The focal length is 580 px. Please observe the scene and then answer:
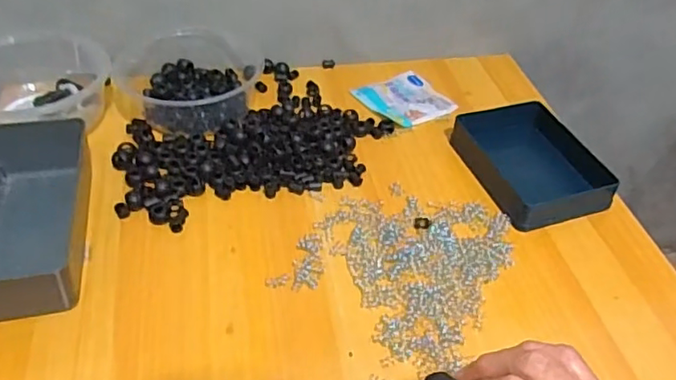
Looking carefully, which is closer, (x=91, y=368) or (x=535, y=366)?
(x=535, y=366)

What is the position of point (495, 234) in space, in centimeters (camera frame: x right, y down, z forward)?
(14.2, 4.1, 50.8)

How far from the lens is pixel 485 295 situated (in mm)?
459

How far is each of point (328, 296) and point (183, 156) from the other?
21.4cm

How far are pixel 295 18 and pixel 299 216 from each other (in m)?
0.274

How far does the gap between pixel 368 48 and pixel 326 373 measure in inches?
17.49

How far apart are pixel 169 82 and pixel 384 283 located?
0.348m

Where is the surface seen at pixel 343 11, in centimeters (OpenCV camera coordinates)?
(0.8, -21.0, 69.5)

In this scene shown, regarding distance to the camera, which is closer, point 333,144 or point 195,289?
point 195,289

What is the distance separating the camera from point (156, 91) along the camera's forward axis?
0.643 m

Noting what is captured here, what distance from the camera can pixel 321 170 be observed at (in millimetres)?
563

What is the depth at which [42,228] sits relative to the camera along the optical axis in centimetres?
53.2

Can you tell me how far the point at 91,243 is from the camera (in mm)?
501

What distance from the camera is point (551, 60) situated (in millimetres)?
781

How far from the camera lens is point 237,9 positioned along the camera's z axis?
0.660 meters

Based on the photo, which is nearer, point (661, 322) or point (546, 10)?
point (661, 322)

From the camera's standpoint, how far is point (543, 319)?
44.3cm

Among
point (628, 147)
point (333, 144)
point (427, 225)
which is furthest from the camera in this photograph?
point (628, 147)

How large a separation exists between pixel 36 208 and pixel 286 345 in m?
0.274

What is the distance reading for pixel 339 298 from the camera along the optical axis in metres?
0.458

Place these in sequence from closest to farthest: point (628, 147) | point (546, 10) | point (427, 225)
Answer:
point (427, 225) → point (546, 10) → point (628, 147)

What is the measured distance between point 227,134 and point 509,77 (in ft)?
1.190

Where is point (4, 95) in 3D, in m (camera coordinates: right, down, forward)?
(-0.346, -0.098, 0.642)
